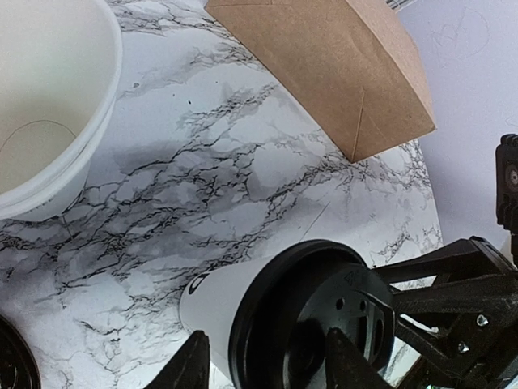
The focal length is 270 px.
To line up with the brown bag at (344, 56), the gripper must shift right.
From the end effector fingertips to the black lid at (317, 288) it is 28 millimetres.
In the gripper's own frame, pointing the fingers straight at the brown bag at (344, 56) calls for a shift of 76 millimetres right and 116 millimetres up.
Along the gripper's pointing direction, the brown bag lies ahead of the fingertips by 207 millimetres.
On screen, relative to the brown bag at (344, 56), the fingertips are lower.
